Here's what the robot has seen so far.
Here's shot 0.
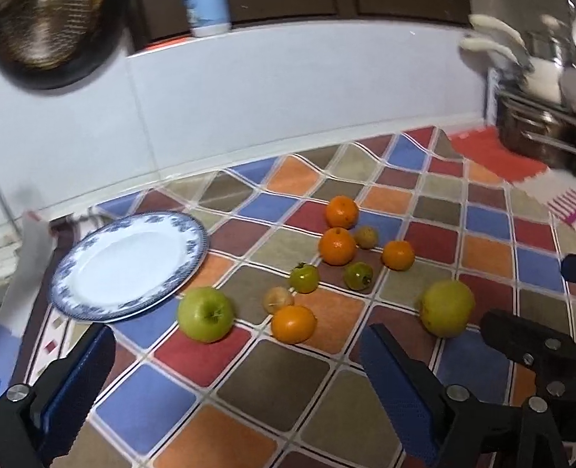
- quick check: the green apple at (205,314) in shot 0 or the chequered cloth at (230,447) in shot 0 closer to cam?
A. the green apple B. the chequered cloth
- B. the chequered cloth
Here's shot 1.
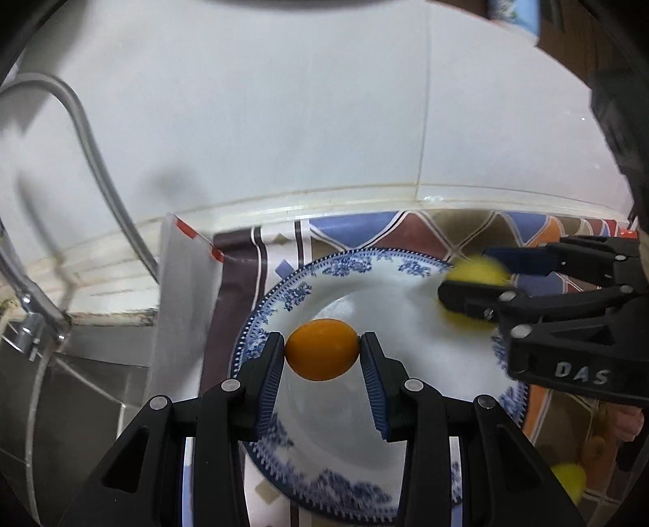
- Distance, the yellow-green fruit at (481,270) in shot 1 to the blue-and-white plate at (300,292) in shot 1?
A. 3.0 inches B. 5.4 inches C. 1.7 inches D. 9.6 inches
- B. 5.4 inches
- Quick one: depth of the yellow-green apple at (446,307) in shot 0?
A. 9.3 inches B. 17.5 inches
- A. 9.3 inches
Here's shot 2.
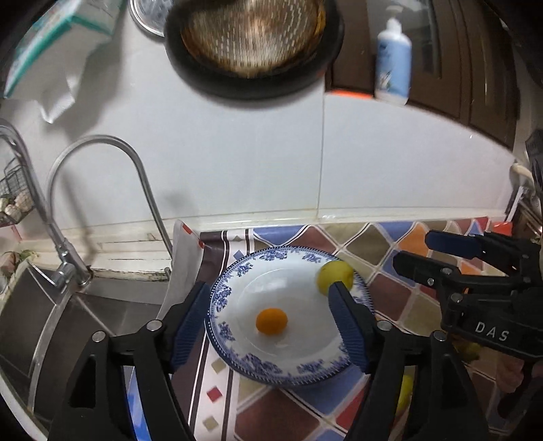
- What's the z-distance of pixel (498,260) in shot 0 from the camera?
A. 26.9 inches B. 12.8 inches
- B. 12.8 inches
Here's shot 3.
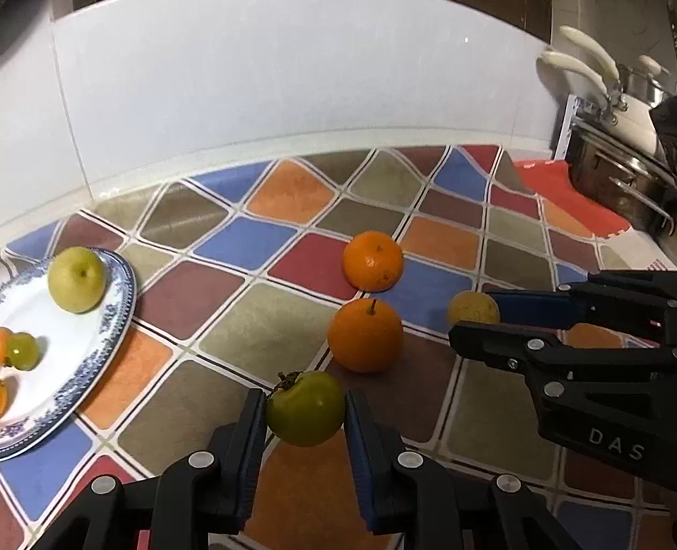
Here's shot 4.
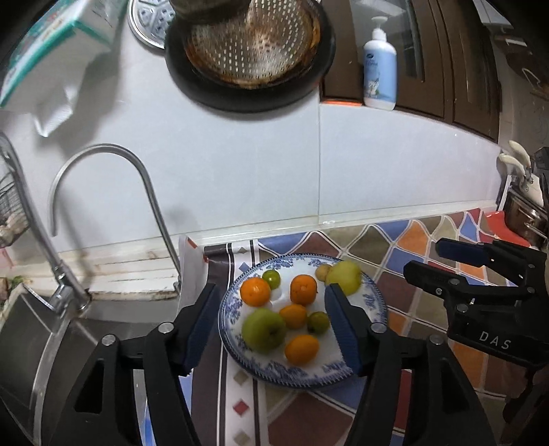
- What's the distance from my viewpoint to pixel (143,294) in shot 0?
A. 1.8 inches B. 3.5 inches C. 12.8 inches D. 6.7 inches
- C. 12.8 inches
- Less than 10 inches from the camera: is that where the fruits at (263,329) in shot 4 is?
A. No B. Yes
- B. Yes
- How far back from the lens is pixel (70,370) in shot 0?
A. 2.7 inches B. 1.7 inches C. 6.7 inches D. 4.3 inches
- A. 2.7 inches
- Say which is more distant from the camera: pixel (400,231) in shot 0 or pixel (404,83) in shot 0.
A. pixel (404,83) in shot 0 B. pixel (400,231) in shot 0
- A. pixel (404,83) in shot 0
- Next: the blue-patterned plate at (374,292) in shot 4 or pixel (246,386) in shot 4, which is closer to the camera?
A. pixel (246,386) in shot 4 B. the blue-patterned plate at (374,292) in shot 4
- A. pixel (246,386) in shot 4
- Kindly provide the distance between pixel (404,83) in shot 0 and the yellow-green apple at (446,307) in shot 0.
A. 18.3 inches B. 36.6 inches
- A. 18.3 inches
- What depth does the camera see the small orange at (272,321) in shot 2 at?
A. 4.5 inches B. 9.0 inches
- B. 9.0 inches
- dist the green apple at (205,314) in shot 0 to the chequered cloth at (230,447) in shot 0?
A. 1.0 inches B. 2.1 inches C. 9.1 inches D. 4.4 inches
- D. 4.4 inches
